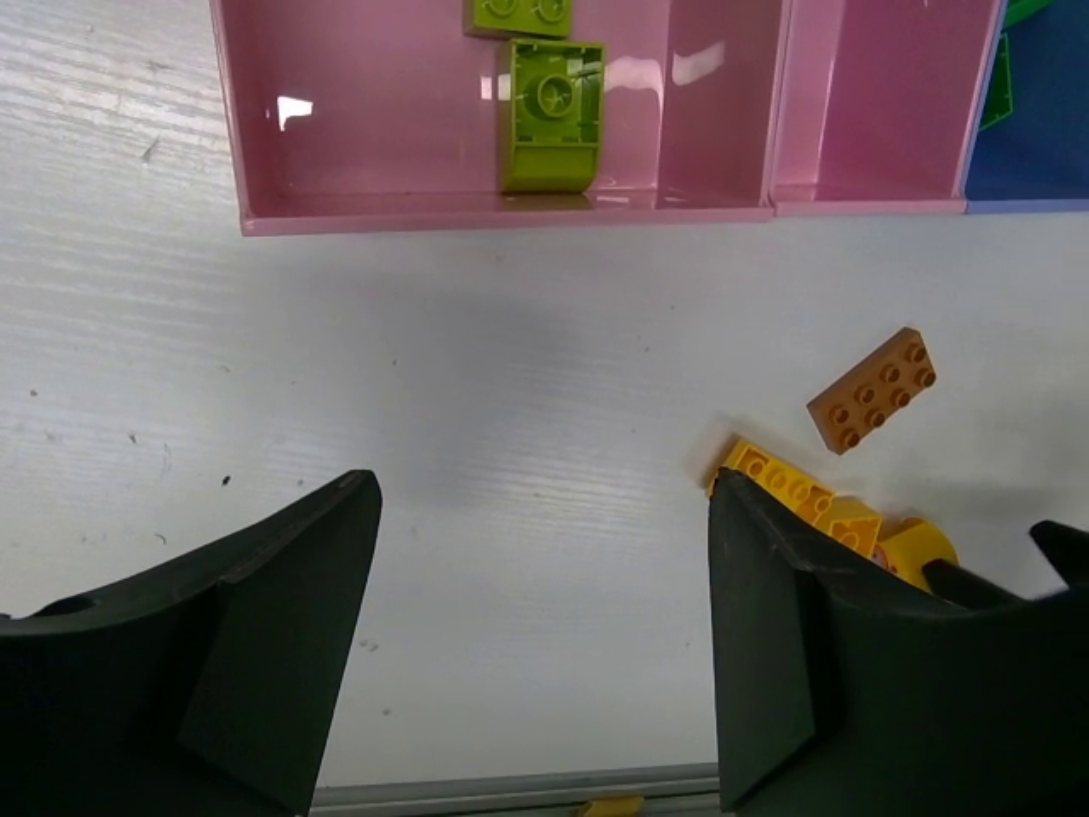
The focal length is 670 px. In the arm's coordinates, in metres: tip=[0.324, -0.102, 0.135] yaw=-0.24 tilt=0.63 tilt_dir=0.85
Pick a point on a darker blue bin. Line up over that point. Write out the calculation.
Darker blue bin: at (1030, 164)
Where the gripper would land: (429, 359)
Gap right in the picture ≈ 0.241 m
Gap up in the picture ≈ 0.075 m
Picture right, in the arm's axes = (cos(yaw), sin(yaw)) = (cos(-0.24), sin(-0.24)) = (0.971, -0.238)
Picture up, in the arm's axes = (-sin(yaw), cos(yaw)) = (0.238, 0.971)
Move = gap right × picture right + gap up × picture up = 0.241 × (0.971, -0.238) + 0.075 × (0.238, 0.971) = (0.252, 0.015) m
Target = tip + move = (0.324, -0.102) + (0.252, 0.015) = (0.576, -0.087) m
Length of the move = √(0.252² + 0.015²) = 0.252 m
Lined up already (within 0.02 m)? 0.252 ≥ 0.02, so no
